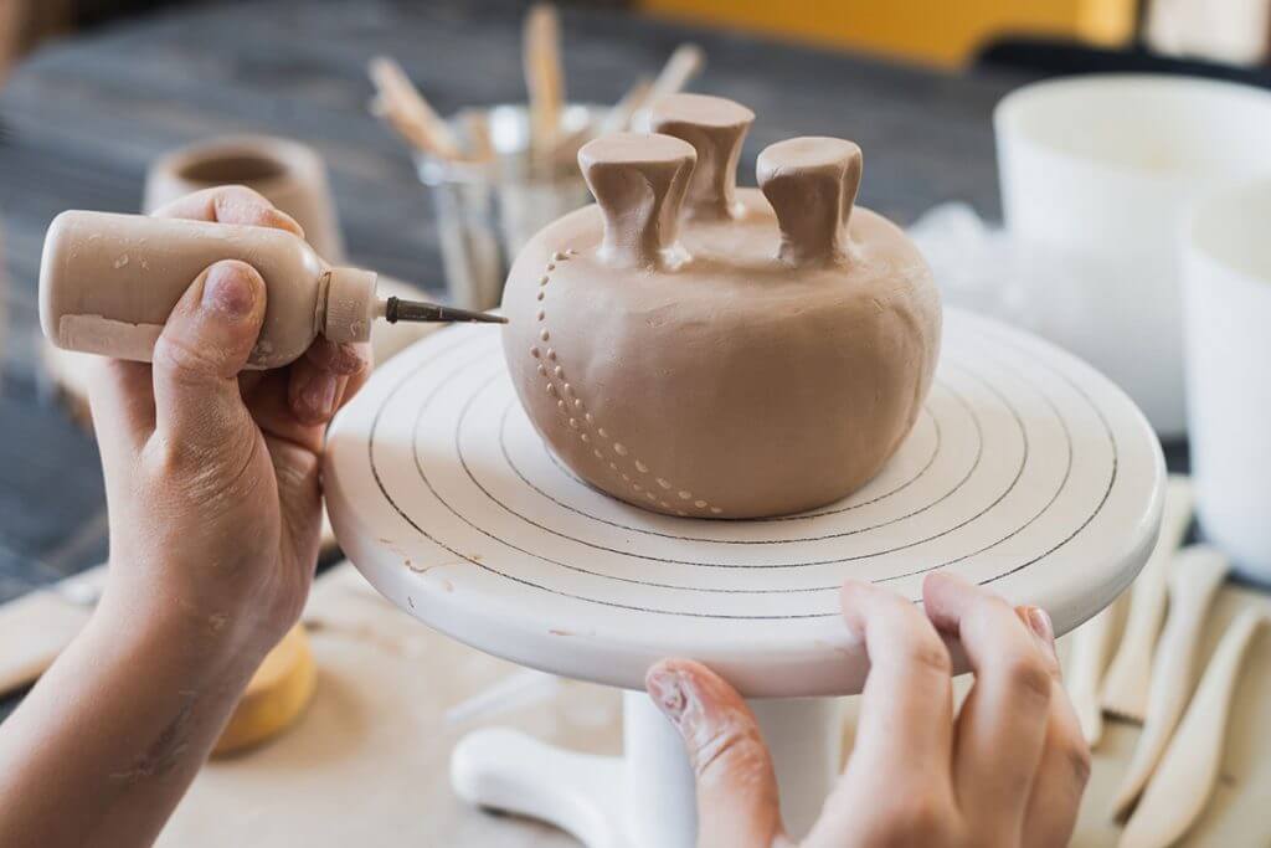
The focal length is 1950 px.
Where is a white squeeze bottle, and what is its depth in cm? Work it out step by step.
Location: (161, 265)
Endpoints: (40, 272), (500, 318)
Apparent size = √((500 − 40)² + (318 − 272)²) = 462 px
Physical size ≈ 13.3 cm
Depth = focal length × physical size / apparent size = 1950 × 13.3 / 462 = 56.1 cm
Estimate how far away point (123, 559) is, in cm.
59.3
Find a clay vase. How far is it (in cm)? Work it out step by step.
Location: (721, 323)
Endpoints: (515, 262), (931, 380)
Apparent size = √((931 − 515)² + (380 − 262)²) = 432 px
Physical size ≈ 12.5 cm
Depth = focal length × physical size / apparent size = 1950 × 12.5 / 432 = 56.4 cm
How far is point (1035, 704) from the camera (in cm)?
50.5
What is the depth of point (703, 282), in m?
0.56
